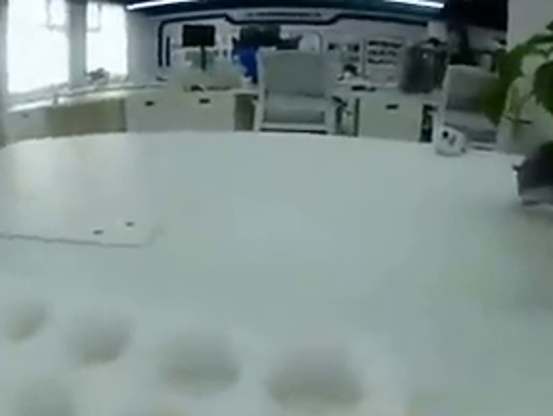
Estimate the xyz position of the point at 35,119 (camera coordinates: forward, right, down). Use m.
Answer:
(2.708, -1.887, -0.733)

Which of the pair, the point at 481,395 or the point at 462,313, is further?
the point at 462,313

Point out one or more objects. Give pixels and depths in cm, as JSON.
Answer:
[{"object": "white tray", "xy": [39, 369], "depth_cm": 15.2}, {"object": "flat paper strip", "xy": [54, 232], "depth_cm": 37.0}]

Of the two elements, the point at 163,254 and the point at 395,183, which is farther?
the point at 395,183

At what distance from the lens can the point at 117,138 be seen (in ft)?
3.02

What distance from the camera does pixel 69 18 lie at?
16.860 ft

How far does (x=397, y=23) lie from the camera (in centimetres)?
569.8

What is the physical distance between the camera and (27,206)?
1.494 feet

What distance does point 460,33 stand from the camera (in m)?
5.24

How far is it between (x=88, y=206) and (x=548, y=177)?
57.0 cm

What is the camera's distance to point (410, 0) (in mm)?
5336

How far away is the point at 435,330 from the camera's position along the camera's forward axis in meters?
0.23

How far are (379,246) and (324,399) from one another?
0.681 feet

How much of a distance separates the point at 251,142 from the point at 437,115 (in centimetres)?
188.1

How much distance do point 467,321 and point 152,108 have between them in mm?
2585

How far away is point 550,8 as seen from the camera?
2.17 metres

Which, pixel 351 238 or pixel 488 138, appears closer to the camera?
pixel 351 238

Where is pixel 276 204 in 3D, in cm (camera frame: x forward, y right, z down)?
(44.6, 0.0, -0.4)
